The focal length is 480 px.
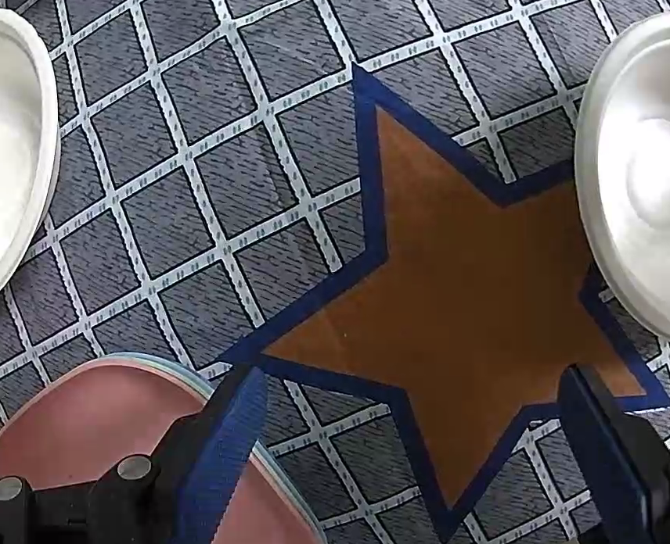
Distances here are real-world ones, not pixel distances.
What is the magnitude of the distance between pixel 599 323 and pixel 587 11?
5.97 inches

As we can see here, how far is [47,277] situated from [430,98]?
20.3 cm

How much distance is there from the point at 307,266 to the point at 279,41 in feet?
0.329

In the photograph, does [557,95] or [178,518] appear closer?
[178,518]

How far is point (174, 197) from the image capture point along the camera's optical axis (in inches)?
8.05

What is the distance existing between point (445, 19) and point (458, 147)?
0.197ft

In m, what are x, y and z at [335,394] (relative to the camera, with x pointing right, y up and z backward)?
(-0.001, -0.054, -0.208)

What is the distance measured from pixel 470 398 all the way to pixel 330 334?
68mm

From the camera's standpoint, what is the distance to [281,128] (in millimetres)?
198

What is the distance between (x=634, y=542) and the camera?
2.42 inches

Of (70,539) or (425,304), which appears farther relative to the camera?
(425,304)

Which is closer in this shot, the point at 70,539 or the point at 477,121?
the point at 70,539

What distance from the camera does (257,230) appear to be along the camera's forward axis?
0.666ft

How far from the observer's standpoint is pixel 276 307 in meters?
0.206

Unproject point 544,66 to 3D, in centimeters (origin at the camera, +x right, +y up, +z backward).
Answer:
(9.2, 9.3, -18.6)

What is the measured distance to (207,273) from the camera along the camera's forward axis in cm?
20.7

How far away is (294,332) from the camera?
20.6cm

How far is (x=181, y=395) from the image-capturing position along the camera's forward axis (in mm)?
201

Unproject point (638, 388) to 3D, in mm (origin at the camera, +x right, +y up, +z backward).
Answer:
(148, -62, -200)

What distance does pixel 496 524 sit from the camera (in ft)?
0.698

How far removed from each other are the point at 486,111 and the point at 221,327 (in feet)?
0.491
